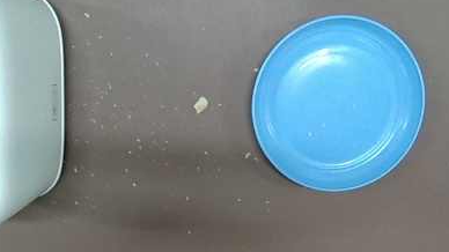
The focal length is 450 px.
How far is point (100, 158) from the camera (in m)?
0.53
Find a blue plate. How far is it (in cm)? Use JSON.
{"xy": [339, 93], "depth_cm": 51.7}
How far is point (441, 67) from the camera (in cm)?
52.5
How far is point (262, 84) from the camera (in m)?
0.50
